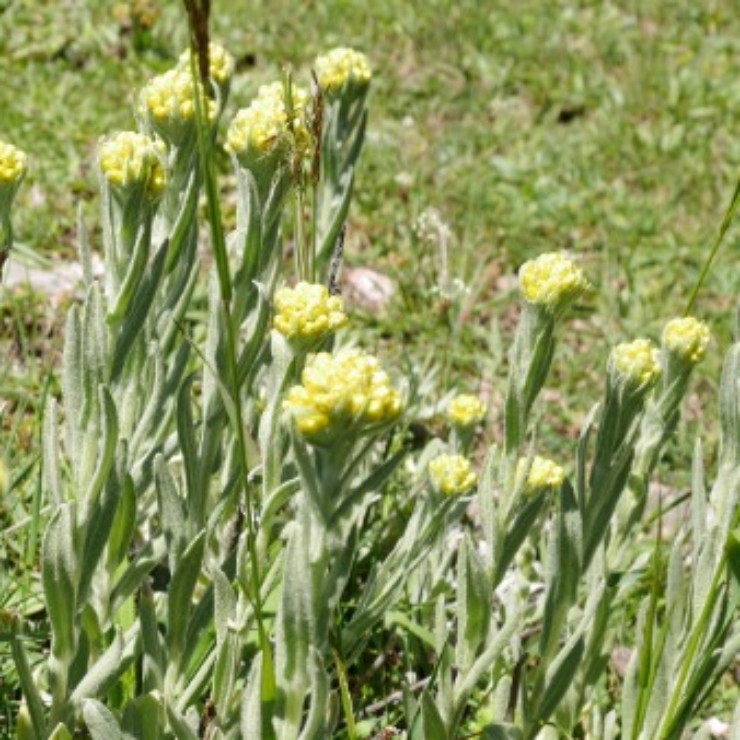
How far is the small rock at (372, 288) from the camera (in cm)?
152.7
